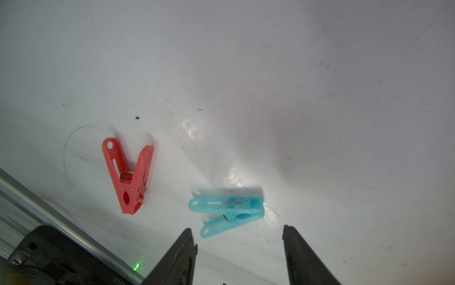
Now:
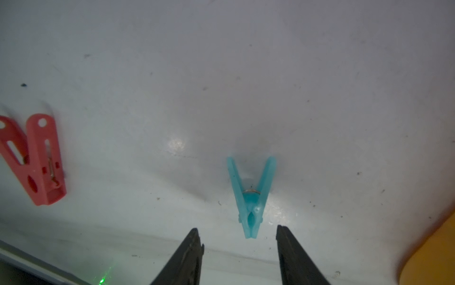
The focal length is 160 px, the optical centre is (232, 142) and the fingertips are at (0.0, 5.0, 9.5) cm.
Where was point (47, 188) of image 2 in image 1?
[135, 202]
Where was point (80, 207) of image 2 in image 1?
[150, 217]
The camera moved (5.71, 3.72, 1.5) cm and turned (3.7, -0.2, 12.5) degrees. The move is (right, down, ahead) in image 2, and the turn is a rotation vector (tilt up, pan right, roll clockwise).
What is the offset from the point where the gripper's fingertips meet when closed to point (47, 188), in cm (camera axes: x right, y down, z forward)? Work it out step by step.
In image 1: (135, 202)
Lens distortion: small
With the camera's turn undone = (135, 202) rotated by (-3.7, 0.2, -12.5) degrees = (150, 234)
Shift in x = 150 - 47 = 103 px
Pixels from centre = 150 - 232 = -82 px
Depth = (focal length × move right - pixels from centre × move ahead) / shift = (160 × 5.71 - (-82) × 1.5) / 103 = (913.6 - (-123)) / 103 = 1036.6 / 103 = 10.1 cm
Right of the camera ≈ -11.8 cm
Down from the camera ≈ 2.7 cm
Offset = (right, down, depth) - fingertips = (-11.8, 2.7, 10.1) - (0.0, 5.0, 9.5) = (-11.8, -2.3, 0.6) cm
Is that point where the fingertips would close? no
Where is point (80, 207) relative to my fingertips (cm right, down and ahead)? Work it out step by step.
In image 1: (150, 217)
Lens distortion: small
With the camera's turn undone = (150, 217) rotated by (-3.7, 0.2, -12.5) degrees = (168, 247)
Shift in x = 168 - 80 = 88 px
Pixels from centre = 168 - 232 = -64 px
Depth = (focal length × move right - pixels from centre × move ahead) / shift = (160 × 5.71 - (-64) × 1.5) / 88 = (913.6 - (-96)) / 88 = 1009.6 / 88 = 11.5 cm
Right of the camera ≈ -11.0 cm
Down from the camera ≈ 4.4 cm
Offset = (right, down, depth) - fingertips = (-11.0, 4.4, 11.5) - (0.0, 5.0, 9.5) = (-11.0, -0.6, 2.0) cm
Is that point where the fingertips would close? no
